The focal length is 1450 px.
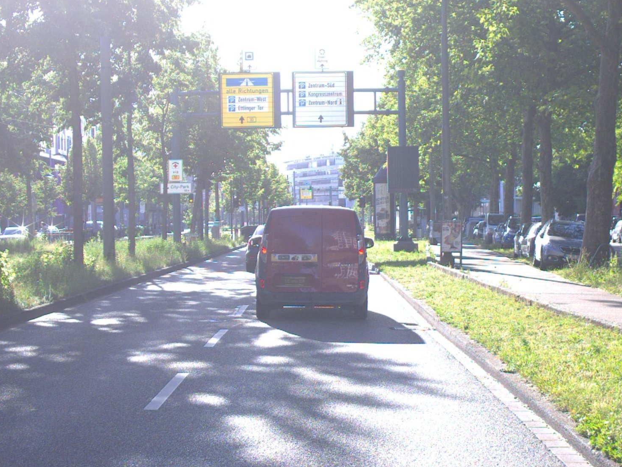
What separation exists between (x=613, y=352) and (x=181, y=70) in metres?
33.8

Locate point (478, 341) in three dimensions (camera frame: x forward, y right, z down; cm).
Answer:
(1763, 203, 130)

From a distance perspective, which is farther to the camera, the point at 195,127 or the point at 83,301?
the point at 195,127

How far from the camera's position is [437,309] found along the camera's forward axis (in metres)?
23.8

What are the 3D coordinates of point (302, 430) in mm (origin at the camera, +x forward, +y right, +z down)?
(10724, -63, 1443)

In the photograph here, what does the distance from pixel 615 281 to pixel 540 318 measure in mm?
9116

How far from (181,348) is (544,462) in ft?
28.6

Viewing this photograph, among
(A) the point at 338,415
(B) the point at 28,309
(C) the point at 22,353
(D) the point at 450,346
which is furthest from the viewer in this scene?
(B) the point at 28,309

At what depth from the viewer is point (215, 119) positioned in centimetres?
6196

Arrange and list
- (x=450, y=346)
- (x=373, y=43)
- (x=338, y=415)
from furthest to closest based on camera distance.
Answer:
(x=373, y=43), (x=450, y=346), (x=338, y=415)

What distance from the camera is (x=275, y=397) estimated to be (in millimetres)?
12599

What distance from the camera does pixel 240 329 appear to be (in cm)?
2088

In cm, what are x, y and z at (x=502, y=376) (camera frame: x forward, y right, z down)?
(1433, 189, 140)

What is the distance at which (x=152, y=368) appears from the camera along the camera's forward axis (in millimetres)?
15122

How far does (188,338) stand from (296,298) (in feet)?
9.52

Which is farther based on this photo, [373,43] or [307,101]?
[373,43]

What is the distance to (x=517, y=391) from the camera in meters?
13.1

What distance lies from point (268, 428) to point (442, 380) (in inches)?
146

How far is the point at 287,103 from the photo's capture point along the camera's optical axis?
196 feet

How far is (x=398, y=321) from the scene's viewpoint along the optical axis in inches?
910

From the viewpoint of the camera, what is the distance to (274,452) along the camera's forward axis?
9.78 metres

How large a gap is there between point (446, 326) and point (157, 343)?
16.7ft
